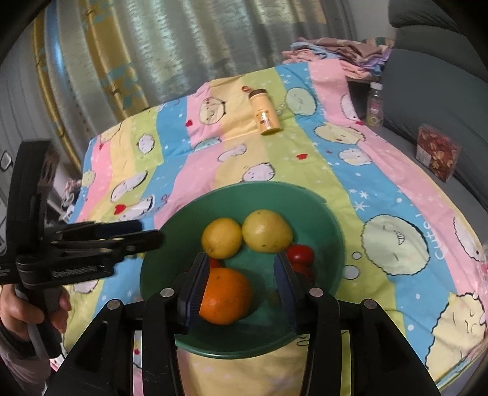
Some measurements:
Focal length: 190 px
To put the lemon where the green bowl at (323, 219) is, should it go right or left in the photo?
right

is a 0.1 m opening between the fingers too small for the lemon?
nope

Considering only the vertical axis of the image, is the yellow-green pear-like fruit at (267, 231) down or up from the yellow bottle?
down

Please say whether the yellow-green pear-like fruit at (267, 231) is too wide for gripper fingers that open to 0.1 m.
nope

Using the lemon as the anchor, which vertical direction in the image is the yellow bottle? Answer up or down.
up

